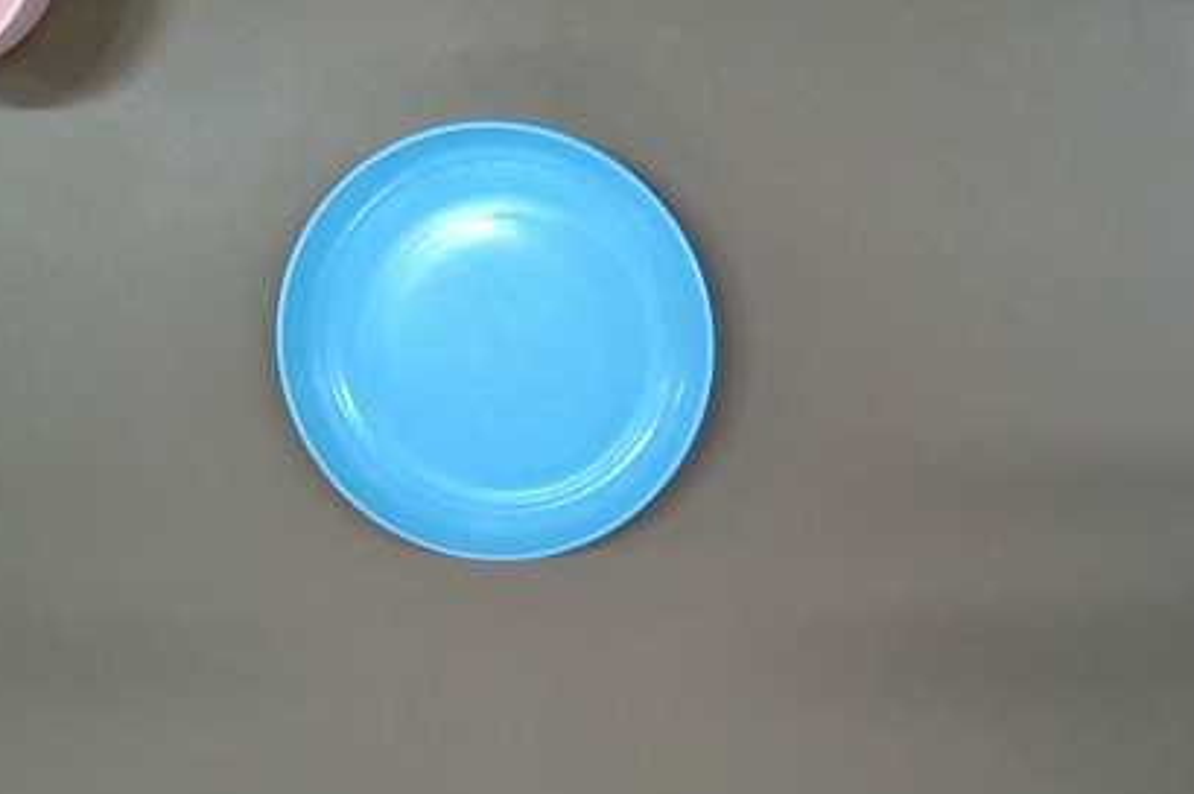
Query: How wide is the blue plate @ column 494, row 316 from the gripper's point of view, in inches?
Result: approximately 7.8 in
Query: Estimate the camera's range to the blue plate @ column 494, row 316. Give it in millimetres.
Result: approximately 525 mm
